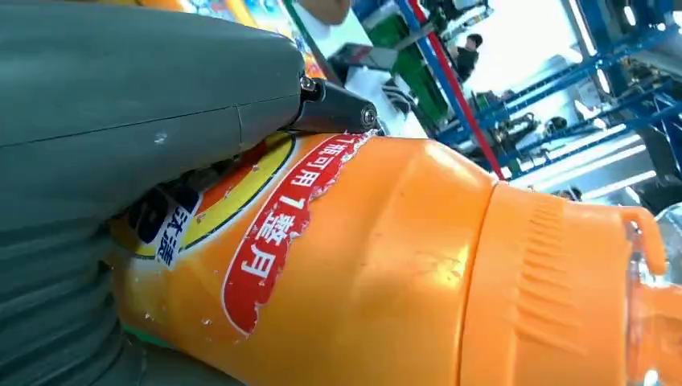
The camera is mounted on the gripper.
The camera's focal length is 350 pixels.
Question: Judge whether point (346, 75) lies more than 1000 mm away from the camera. Yes or no?
Answer: no

